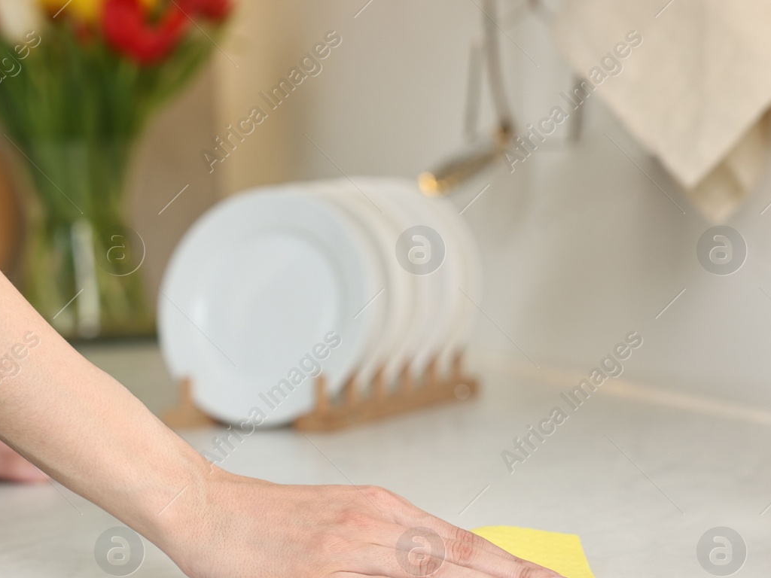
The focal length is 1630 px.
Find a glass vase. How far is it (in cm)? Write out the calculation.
Pixel: (83, 242)
Endpoints: (69, 141), (99, 336)
Apparent size = √((99 − 69)² + (336 − 141)²) = 197 px
Physical size ≈ 22.4 cm
Distance from the camera = focal length × physical size / apparent size = 1630 × 22.4 / 197 = 185.3 cm
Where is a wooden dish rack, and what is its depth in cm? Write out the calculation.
Pixel: (352, 401)
Endpoints: (162, 418), (478, 387)
Apparent size = √((478 − 162)² + (418 − 387)²) = 318 px
Physical size ≈ 25.8 cm
Distance from the camera = focal length × physical size / apparent size = 1630 × 25.8 / 318 = 132.2 cm
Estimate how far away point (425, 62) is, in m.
1.639
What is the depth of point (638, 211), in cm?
134.4
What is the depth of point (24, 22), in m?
1.755
